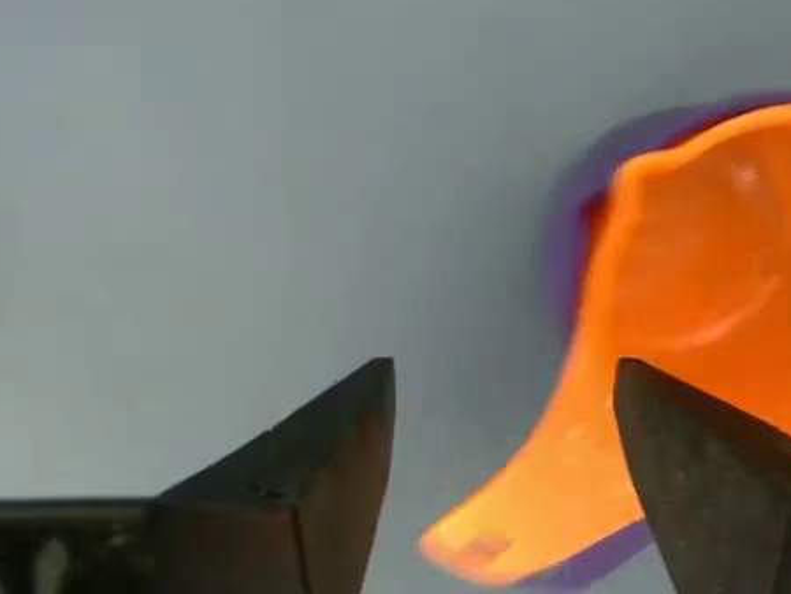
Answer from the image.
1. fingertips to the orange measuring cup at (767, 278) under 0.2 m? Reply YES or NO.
YES
